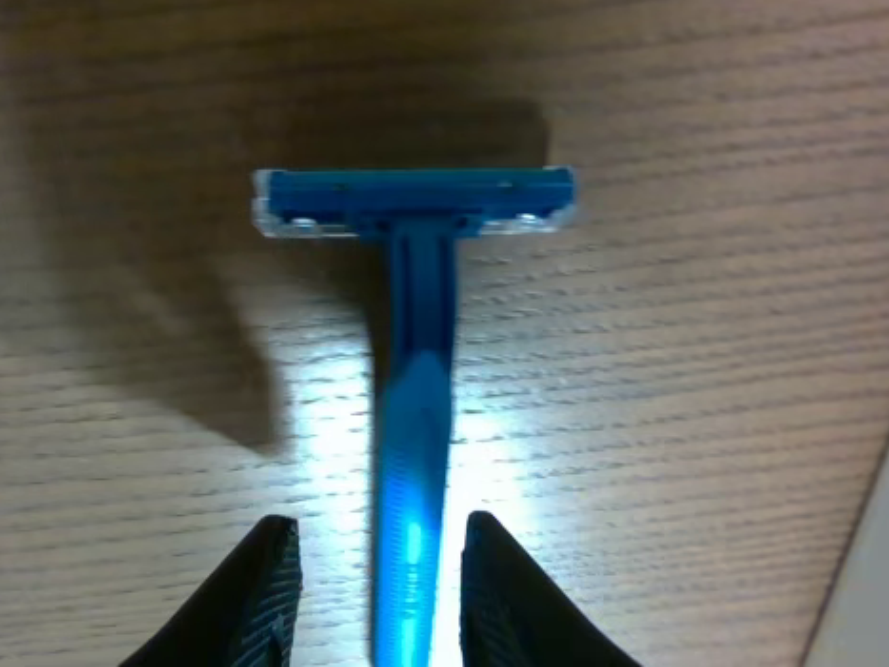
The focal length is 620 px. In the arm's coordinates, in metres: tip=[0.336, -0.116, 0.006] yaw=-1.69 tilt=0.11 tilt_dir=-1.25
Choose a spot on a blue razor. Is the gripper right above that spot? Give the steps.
Blue razor: at (408, 208)
Going straight down, the gripper lands at: (351, 473)
Gap right in the picture ≈ 0.007 m
Gap up in the picture ≈ 0.051 m
Picture right, in the arm's axes = (cos(yaw), sin(yaw)) = (cos(-1.69), sin(-1.69)) = (-0.119, -0.993)
Picture up, in the arm's axes = (-sin(yaw), cos(yaw)) = (0.993, -0.119)
Move = gap right × picture right + gap up × picture up = 0.007 × (-0.119, -0.993) + 0.051 × (0.993, -0.119) = (0.050, -0.013) m
Target = tip + move = (0.336, -0.116) + (0.050, -0.013) = (0.386, -0.129) m
Length of the move = √(0.050² + (-0.013)²) = 0.052 m
Lined up (within 0.02 m)? 0.052 ≥ 0.02, so no
